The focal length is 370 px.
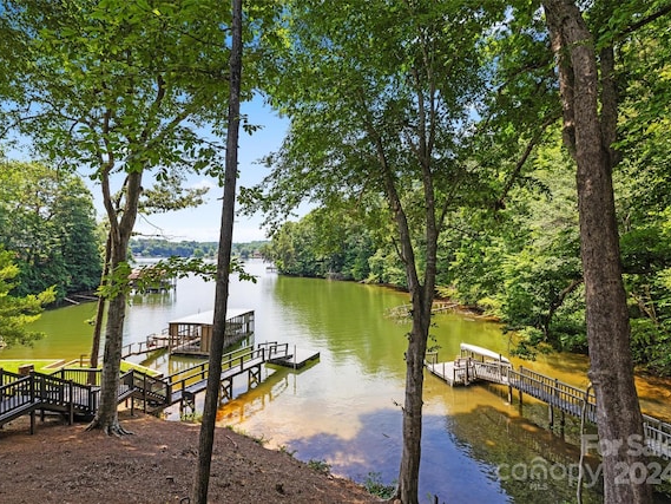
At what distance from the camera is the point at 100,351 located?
20024mm

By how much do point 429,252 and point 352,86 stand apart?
9.69 ft

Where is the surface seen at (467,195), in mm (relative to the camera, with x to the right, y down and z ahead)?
(2366, -1017, 6763)

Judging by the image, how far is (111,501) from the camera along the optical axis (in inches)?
188

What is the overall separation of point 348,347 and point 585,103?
1818 centimetres

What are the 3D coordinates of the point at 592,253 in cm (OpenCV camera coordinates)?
(259, 1, 383)

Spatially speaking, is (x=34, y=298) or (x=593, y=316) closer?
(x=593, y=316)

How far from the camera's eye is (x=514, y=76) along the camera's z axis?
18.7ft

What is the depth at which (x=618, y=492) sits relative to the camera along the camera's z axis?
139 inches

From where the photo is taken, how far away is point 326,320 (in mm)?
28304

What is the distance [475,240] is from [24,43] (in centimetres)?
848

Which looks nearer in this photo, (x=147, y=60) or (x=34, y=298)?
(x=147, y=60)

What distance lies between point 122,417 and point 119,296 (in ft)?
14.1

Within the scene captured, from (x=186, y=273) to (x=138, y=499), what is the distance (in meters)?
3.48

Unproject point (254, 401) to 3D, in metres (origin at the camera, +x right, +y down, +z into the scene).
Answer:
(-3.03, 5.56, 13.79)

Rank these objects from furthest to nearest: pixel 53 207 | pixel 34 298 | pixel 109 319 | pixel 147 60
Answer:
pixel 53 207, pixel 34 298, pixel 109 319, pixel 147 60

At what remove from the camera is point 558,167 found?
14.6 m

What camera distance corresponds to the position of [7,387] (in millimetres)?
7346

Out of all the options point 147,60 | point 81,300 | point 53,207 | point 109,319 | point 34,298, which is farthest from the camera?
point 81,300

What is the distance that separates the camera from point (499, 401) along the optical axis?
13672mm

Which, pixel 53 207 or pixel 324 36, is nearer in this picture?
pixel 324 36

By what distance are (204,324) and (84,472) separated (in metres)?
14.0

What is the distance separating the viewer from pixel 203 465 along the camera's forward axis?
118 inches
